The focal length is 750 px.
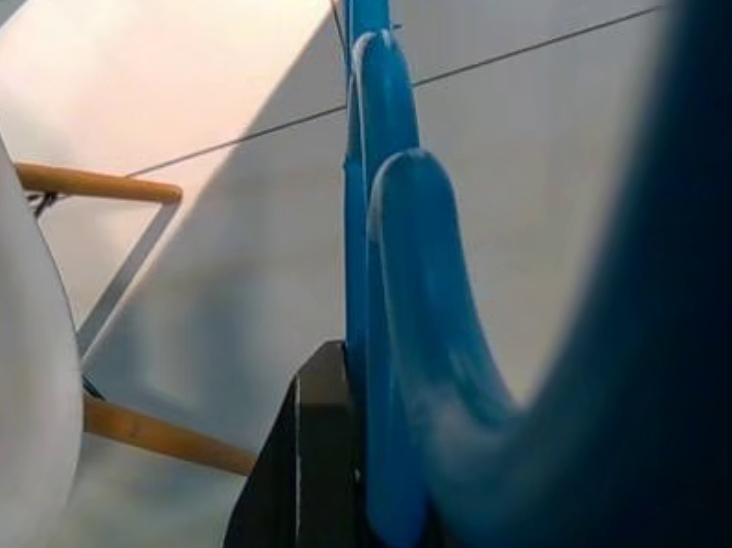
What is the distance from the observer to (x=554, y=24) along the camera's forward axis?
2.648ft

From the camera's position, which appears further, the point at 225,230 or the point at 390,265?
the point at 225,230

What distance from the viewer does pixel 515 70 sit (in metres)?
0.795

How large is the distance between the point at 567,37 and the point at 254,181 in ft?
1.203

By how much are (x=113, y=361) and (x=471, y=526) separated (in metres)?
0.774

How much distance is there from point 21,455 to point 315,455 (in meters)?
0.323

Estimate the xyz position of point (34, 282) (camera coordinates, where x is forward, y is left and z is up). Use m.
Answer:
(0.363, 0.169, -0.004)

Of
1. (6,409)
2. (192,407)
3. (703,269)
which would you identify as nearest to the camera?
(703,269)

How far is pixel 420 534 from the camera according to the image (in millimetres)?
72

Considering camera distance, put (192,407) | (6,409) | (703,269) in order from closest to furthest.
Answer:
(703,269) → (6,409) → (192,407)

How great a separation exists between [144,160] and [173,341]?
0.722ft

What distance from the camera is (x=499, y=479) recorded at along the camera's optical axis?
0.070m

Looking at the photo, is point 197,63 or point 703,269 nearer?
point 703,269

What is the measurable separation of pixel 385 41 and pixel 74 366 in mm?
311

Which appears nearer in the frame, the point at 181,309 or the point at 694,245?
the point at 694,245

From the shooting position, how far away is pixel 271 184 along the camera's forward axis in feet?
2.664

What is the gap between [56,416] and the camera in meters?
0.352

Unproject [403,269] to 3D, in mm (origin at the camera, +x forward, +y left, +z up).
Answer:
(73, -4, 0)

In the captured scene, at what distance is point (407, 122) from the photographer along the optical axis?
0.097 meters

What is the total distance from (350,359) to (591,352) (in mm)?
35

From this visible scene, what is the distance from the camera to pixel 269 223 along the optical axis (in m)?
0.801

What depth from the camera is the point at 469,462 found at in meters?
0.072

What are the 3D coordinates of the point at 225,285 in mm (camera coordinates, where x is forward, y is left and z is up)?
(791, 153, -13)
